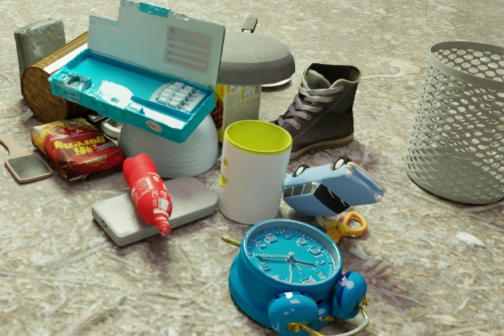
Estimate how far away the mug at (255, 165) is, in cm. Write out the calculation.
Opposite edges: (260, 120), (248, 224)
Real span ~ 13.1 cm
Span in pixels = sqrt((260 - 248)**2 + (224 - 120)**2) = 105 px
Focal length ~ 590 px
Distance from the camera = focal length * real span / span in pixels = 590 * 13.1 / 105 = 73.6 cm
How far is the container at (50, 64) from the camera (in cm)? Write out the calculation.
Opposite edges: (83, 33), (82, 115)
Real span ~ 13.4 cm
Span in pixels = sqrt((83 - 82)**2 + (115 - 33)**2) = 82 px
Distance from the camera = focal length * real span / span in pixels = 590 * 13.4 / 82 = 96.4 cm
